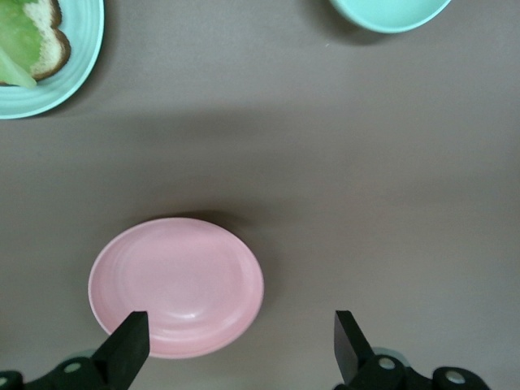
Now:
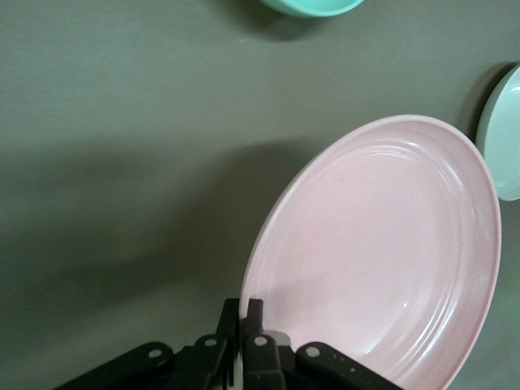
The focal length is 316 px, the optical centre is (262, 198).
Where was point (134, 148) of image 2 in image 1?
[234, 122]
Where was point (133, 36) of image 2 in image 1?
[244, 41]
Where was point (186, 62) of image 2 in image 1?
[279, 61]
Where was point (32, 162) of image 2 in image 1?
[169, 125]
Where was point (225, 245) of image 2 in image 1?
[289, 205]
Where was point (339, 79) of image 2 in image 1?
[410, 79]
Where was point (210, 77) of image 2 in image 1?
[296, 73]
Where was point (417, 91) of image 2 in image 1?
[494, 94]
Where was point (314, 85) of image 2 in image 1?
[384, 84]
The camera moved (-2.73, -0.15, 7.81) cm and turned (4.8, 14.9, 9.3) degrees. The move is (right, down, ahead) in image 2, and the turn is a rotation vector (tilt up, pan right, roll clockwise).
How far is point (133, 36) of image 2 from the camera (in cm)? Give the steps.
Same point in image 1: (244, 41)
Lens distortion: small
Without the rotation = (244, 41) rotated by (-4.8, -14.9, -9.3) degrees = (137, 76)
Disparity in y = 76 - 36 = 40 px
Pixels from centre = 76 - 198 = -122 px
Depth = (focal length * move down - pixels from centre * move ahead) / disparity = (316 * (-0.15) - (-122) * 7.81) / 40 = (-47.4 - (-952.82)) / 40 = 905.42 / 40 = 22.6 cm
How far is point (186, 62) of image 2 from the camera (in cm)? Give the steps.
Same point in image 1: (279, 61)
Lens distortion: small
Without the rotation = (279, 61) rotated by (-4.8, -14.9, -9.3) degrees = (177, 94)
Disparity in y = 94 - 62 = 32 px
Pixels from centre = 94 - 198 = -104 px
Depth = (focal length * move down - pixels from centre * move ahead) / disparity = (316 * (-0.15) - (-104) * 7.81) / 32 = (-47.4 - (-812.24)) / 32 = 764.84 / 32 = 23.9 cm
